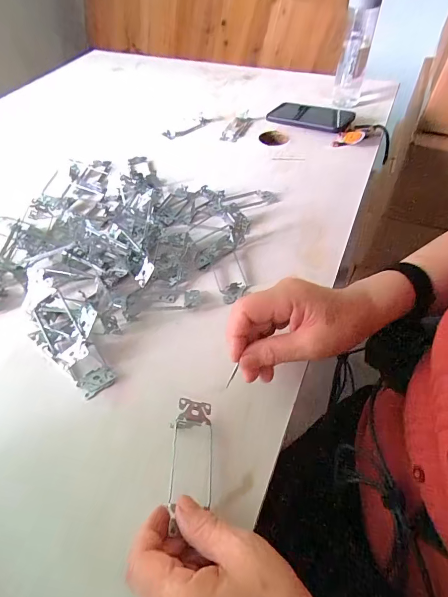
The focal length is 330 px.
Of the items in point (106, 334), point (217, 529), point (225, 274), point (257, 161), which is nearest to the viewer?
point (217, 529)

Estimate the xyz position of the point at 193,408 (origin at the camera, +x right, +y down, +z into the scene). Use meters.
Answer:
(-0.029, 0.103, 0.312)

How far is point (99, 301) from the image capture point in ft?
1.342

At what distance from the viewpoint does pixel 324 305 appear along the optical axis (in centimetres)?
28.4

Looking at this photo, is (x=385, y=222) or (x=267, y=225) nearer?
(x=267, y=225)

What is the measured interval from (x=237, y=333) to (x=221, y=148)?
0.489m

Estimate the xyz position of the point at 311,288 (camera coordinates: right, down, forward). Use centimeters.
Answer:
(7.9, -0.9, 29.9)

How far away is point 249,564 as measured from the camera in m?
0.203

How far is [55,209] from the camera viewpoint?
519 millimetres

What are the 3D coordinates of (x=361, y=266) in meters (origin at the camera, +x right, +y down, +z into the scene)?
(0.411, -0.094, 0.991)

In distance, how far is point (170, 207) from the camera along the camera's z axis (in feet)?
1.674

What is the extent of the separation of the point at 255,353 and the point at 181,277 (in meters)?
0.181

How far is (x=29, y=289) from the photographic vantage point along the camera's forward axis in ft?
1.339

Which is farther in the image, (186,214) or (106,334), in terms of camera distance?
(186,214)

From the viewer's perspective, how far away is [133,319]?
397 millimetres

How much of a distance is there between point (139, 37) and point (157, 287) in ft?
5.873

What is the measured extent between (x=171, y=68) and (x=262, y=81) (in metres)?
0.262

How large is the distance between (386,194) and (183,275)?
677 mm

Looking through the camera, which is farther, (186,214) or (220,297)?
(186,214)

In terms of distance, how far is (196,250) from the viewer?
453 millimetres

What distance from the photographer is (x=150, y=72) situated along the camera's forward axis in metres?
0.883

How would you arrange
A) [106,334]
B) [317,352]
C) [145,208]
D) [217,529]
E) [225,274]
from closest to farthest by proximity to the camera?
1. [217,529]
2. [317,352]
3. [106,334]
4. [225,274]
5. [145,208]

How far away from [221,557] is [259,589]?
31mm
